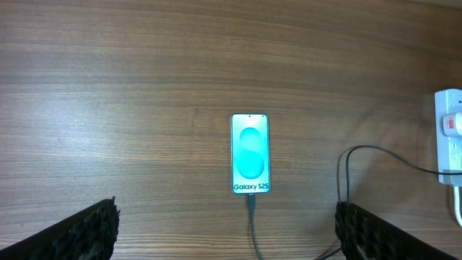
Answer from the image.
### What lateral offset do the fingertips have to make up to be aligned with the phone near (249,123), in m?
Right: 0.033 metres.

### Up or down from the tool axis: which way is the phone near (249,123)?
Down.

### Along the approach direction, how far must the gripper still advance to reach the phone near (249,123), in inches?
12.9 inches.

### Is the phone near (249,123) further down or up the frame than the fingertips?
Up.

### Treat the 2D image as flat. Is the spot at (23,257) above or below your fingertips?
Below.

